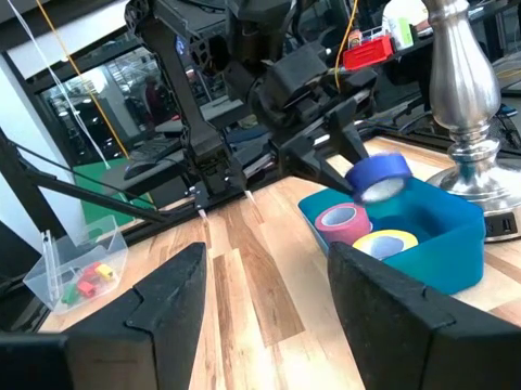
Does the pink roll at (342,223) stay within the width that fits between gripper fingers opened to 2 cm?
No.
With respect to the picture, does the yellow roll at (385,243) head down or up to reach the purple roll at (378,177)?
Up.
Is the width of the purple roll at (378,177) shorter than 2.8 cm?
No.
